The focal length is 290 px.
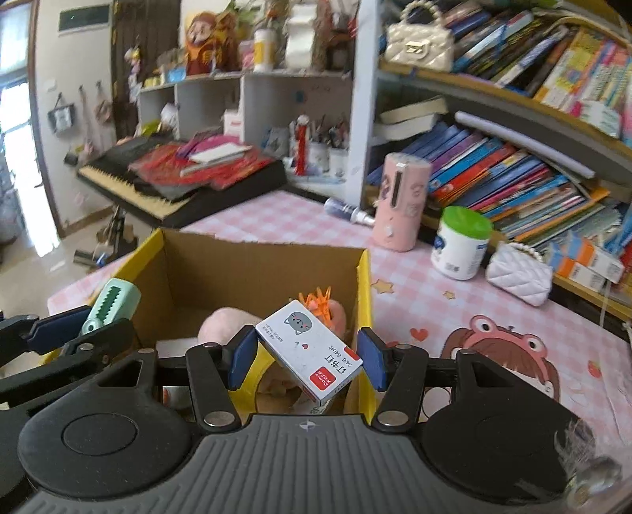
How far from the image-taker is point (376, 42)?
42.3cm

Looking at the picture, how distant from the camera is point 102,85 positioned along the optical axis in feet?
5.373

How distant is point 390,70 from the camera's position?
0.450m

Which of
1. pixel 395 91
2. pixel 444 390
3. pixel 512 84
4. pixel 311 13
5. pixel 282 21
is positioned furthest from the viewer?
pixel 282 21

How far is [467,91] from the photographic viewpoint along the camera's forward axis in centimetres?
45.9

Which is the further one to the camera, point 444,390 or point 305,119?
point 305,119

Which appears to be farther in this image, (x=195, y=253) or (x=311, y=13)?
(x=311, y=13)

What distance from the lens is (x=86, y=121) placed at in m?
1.674

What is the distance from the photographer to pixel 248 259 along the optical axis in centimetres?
31.4

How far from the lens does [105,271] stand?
0.422 metres

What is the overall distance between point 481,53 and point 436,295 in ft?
1.470

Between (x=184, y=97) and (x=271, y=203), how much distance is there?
27.36 inches

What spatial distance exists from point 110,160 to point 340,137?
34.83 inches

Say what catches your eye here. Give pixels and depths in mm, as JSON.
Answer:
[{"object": "pink checked bench", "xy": [427, 293], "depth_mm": 421}, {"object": "small white staple box", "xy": [310, 350], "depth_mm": 133}, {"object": "open yellow box", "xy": [365, 285], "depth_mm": 249}]

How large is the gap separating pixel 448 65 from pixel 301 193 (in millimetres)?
465

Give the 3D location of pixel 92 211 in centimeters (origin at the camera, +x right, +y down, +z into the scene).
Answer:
(-184.5, -44.8, 203.6)

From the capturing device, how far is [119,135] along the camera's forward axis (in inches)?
76.05

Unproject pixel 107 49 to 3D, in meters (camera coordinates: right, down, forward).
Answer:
(-1.612, -1.733, 1.487)
